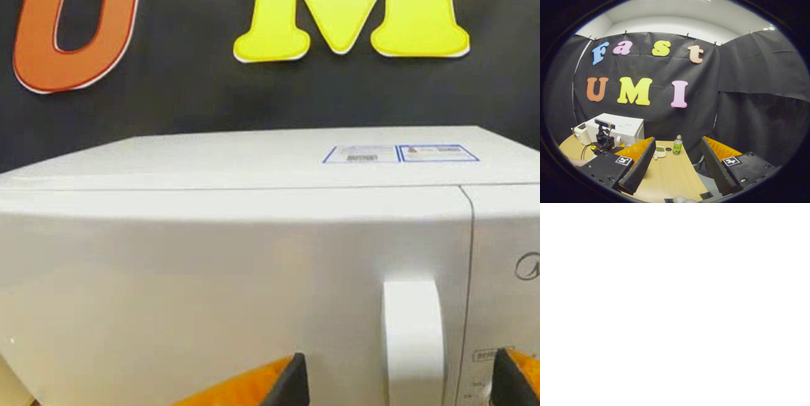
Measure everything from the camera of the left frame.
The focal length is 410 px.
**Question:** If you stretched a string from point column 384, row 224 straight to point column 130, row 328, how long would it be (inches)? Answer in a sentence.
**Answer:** distance from point column 384, row 224 to point column 130, row 328 is roughly 5.4 in

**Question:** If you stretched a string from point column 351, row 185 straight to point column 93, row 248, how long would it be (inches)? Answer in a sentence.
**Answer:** distance from point column 351, row 185 to point column 93, row 248 is roughly 4.7 in

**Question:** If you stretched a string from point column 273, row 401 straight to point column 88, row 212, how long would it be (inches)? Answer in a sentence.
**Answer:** distance from point column 273, row 401 to point column 88, row 212 is roughly 4.5 in

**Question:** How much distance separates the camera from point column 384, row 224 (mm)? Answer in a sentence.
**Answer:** The range from the camera to point column 384, row 224 is 130 mm.

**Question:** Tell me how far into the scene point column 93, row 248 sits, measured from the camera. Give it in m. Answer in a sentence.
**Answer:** In camera coordinates, point column 93, row 248 has a depth of 0.168 m.

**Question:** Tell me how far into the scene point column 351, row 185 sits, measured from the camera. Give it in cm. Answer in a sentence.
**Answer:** From where the picture was taken, point column 351, row 185 is about 14.4 cm away.

